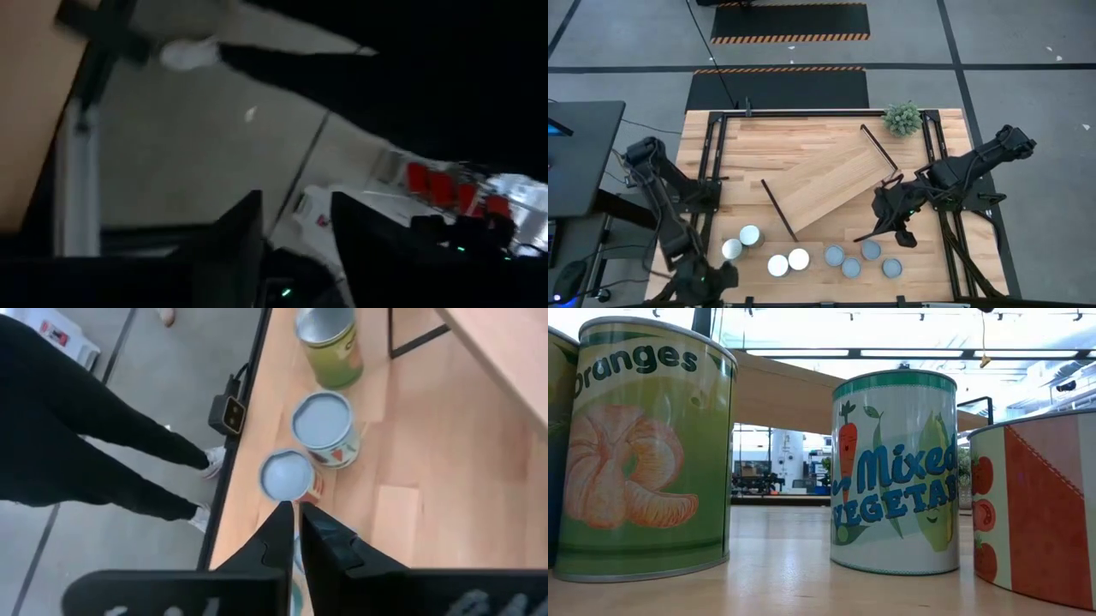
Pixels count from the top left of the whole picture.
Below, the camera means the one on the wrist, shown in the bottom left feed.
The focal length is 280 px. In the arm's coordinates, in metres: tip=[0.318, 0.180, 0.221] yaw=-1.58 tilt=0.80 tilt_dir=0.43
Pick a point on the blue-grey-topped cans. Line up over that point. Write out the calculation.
Blue-grey-topped cans: pixel (287, 475)
Going straight down, the gripper lands at: (362, 546)
Gap right in the image ≈ -0.068 m
Gap up in the image ≈ 0.074 m
Image right, in the arm's axes = (cos(yaw), sin(yaw)) = (cos(-1.58), sin(-1.58)) = (-0.009, -1.000)
Image up, in the arm's axes = (-sin(yaw), cos(yaw)) = (1.000, -0.009)
Move = gap right × image right + gap up × image up = -0.068 × (-0.009, -1.000) + 0.074 × (1.000, -0.009) = (0.075, 0.067) m
Target = tip + move = (0.318, 0.180) + (0.075, 0.067) = (0.393, 0.247) m
Distance to move = √(0.075² + 0.067²) = 0.101 m
Lined up to begin with (within 0.02 m)? 0.101 ≥ 0.02, so no
